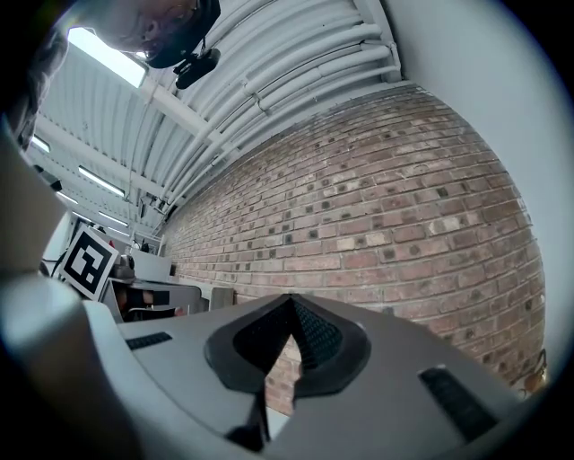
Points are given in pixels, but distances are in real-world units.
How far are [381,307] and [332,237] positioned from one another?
28.6cm

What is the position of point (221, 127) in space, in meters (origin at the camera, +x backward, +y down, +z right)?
(-1.133, -1.053, -0.720)

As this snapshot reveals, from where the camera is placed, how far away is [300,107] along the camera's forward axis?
868 millimetres

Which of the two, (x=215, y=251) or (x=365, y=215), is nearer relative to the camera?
(x=365, y=215)

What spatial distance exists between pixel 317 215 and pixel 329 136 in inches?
20.50

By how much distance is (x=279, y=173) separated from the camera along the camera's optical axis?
31.43 inches

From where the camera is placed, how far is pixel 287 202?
673 mm

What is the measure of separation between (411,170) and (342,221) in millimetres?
352

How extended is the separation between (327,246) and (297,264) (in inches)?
5.50

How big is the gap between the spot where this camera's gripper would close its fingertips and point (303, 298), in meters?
0.019

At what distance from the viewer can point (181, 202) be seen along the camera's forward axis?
7.102 feet

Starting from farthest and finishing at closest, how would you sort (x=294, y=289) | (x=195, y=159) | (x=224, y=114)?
(x=195, y=159), (x=224, y=114), (x=294, y=289)

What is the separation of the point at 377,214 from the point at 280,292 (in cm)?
47.4

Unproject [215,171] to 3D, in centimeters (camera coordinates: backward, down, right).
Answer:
(-140.6, -66.8, -87.2)

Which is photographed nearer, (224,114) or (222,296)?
(222,296)

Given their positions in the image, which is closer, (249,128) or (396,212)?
(396,212)

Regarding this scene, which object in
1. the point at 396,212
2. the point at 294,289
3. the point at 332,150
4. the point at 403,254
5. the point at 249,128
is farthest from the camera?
the point at 249,128

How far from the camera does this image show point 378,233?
407mm

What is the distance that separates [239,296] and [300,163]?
0.788 meters

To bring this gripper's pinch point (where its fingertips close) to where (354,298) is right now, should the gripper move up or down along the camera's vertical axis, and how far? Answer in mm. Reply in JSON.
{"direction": "down", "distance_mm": 170}

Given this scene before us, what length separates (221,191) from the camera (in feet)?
3.917

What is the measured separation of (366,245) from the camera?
0.417 meters

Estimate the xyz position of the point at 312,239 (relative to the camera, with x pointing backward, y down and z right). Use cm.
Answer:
(-53.1, 4.4, 8.8)

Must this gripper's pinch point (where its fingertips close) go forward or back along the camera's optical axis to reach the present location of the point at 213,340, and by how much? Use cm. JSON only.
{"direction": "back", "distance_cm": 6.2}

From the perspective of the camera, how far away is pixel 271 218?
0.695 meters

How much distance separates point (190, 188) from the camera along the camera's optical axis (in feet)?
5.337

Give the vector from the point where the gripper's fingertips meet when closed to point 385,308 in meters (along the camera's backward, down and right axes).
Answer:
(-0.214, 0.186, 0.289)
